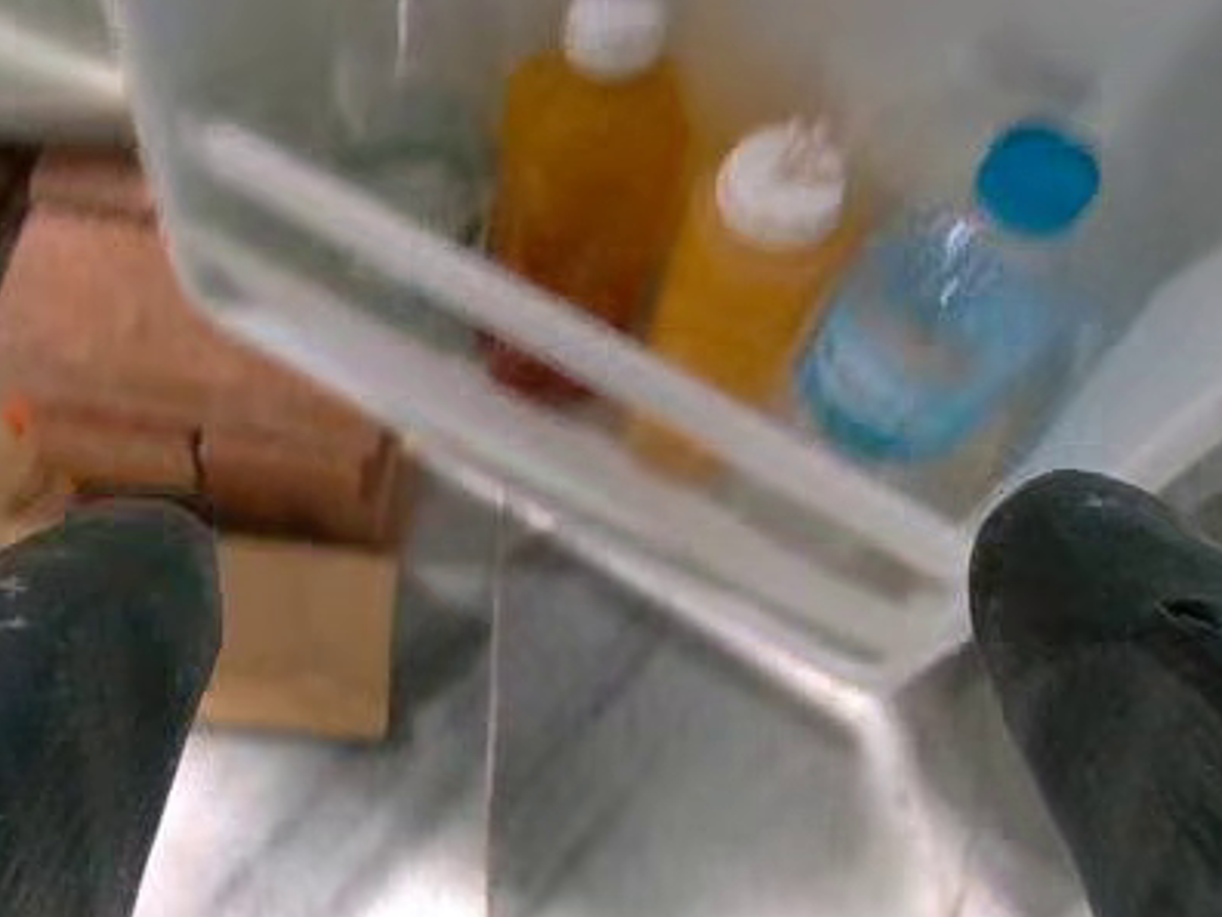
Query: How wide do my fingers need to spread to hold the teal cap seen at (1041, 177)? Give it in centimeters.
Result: Around 3.0 centimeters, I'd say.
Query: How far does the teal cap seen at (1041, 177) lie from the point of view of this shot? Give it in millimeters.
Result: It's about 334 millimeters away.
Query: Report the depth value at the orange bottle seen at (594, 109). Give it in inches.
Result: Approximately 15.7 inches.
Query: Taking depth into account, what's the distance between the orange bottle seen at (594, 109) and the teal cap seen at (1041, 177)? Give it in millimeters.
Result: It comes to 138 millimeters.
